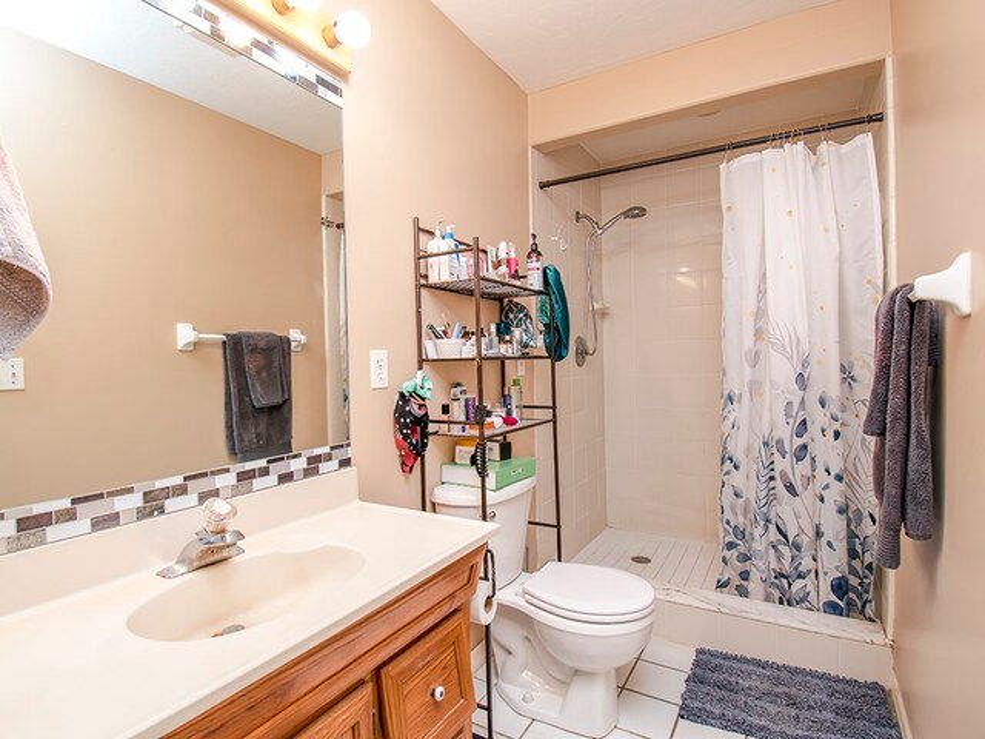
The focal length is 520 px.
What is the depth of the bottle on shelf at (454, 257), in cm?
173.0
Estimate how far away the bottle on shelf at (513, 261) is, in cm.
192.0
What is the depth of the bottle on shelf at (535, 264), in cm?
210.2
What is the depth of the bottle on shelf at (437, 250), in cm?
175.2
